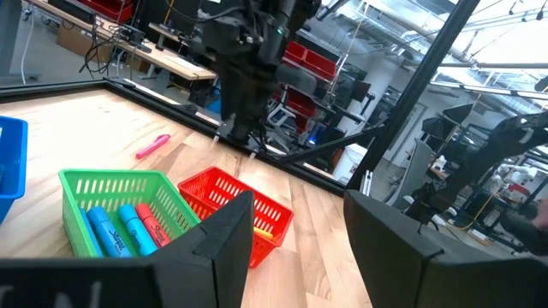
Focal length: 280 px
The green basket near <121, 197> is located 297 mm from the end effector's fingertips.
